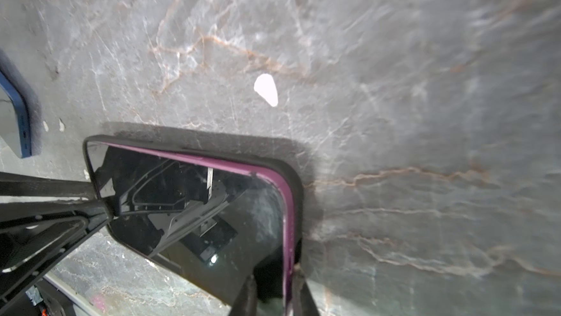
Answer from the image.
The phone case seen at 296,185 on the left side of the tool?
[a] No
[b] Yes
a

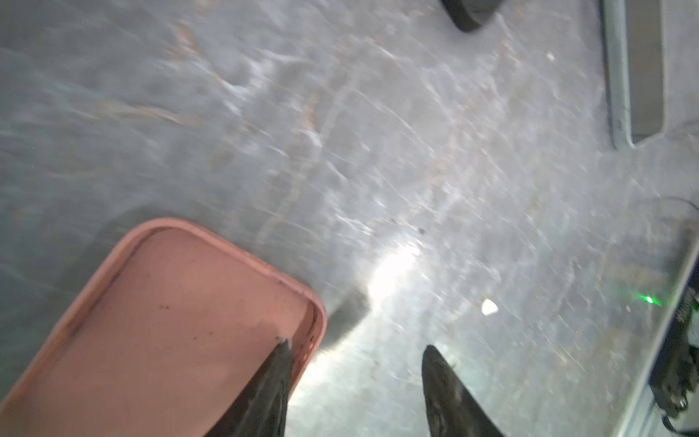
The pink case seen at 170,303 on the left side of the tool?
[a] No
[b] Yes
b

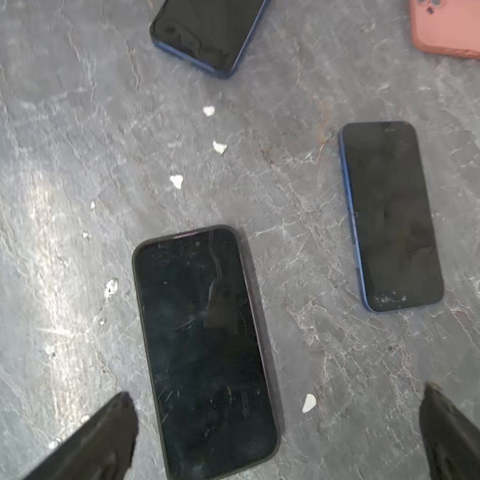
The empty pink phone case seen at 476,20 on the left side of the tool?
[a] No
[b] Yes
a

